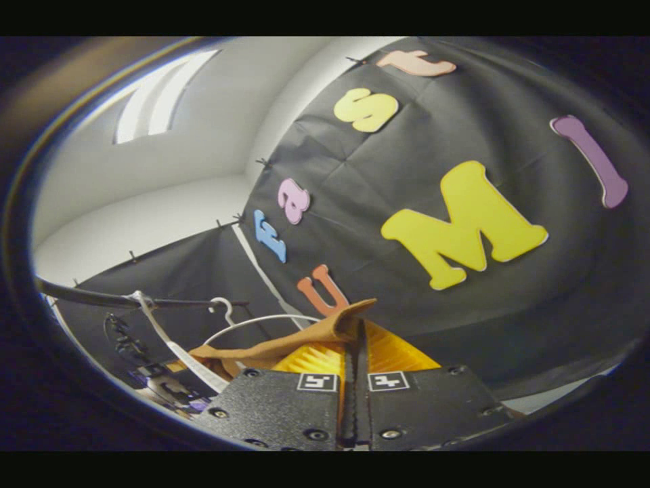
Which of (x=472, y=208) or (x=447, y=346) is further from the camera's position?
(x=447, y=346)

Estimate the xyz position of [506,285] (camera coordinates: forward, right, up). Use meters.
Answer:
(0.339, 0.441, -0.104)

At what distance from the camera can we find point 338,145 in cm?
53.6

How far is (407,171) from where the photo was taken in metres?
0.42

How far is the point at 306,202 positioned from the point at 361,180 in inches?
10.13

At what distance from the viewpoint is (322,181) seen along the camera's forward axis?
64.1cm

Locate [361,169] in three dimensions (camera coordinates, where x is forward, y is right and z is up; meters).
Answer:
(0.519, 0.092, 0.231)

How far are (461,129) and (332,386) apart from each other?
1.572ft

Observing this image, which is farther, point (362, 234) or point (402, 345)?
point (362, 234)

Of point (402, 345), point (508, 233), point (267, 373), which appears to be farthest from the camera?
point (508, 233)

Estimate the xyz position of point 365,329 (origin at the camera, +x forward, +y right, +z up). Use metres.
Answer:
(0.121, 0.026, -0.063)

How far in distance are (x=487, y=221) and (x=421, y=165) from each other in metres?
0.20

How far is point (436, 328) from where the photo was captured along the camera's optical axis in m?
0.56

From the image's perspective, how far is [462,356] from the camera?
513 millimetres

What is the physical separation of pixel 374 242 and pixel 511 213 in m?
0.40

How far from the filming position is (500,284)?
35.5 centimetres

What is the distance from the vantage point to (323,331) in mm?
110

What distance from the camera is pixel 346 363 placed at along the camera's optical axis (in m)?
0.09

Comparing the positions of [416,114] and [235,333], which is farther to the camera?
[235,333]

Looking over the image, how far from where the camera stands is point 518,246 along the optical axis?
28.4 cm

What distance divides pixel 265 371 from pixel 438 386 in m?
0.07

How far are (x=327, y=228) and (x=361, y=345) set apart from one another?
619 mm

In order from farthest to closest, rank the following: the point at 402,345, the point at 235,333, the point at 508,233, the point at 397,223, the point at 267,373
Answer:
the point at 235,333, the point at 397,223, the point at 508,233, the point at 402,345, the point at 267,373
